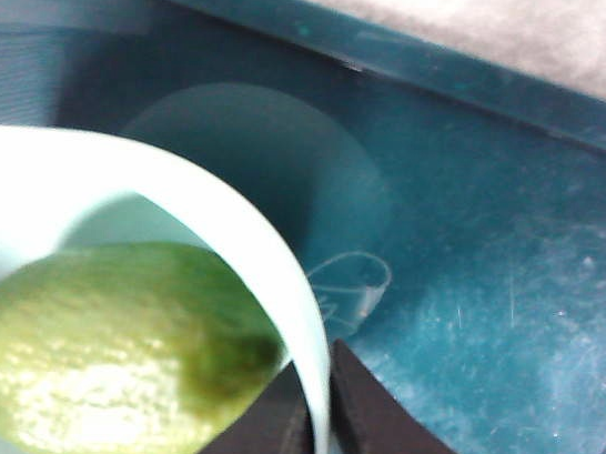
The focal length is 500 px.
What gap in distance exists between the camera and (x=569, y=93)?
0.109 metres

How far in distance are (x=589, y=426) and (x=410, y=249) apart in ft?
0.233

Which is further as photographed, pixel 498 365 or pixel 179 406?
pixel 498 365

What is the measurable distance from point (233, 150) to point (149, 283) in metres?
0.045

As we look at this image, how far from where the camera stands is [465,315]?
135 mm

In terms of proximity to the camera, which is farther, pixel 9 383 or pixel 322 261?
pixel 322 261

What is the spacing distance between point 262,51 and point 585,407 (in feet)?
0.420

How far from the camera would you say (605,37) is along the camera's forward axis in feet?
0.355

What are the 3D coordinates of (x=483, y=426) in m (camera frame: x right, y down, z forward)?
(0.053, 0.059, 0.144)

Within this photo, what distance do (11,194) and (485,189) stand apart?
111 mm

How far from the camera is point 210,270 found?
0.116 m

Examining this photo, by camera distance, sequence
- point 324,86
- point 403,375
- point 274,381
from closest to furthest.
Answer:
point 274,381 → point 324,86 → point 403,375

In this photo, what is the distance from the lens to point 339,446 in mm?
101

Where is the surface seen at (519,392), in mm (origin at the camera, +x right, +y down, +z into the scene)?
(61, 46, 138)

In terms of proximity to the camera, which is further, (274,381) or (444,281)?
(444,281)

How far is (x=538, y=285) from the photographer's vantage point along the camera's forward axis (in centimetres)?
12.7

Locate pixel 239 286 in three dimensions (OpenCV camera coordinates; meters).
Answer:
(-0.015, 0.014, 0.117)

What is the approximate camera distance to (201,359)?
10.8cm

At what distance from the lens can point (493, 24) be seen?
0.369 ft

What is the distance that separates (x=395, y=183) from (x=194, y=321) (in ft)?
0.197

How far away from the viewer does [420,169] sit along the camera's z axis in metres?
0.125

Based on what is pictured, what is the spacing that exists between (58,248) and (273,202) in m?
0.056

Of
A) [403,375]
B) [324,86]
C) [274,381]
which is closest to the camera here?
[274,381]
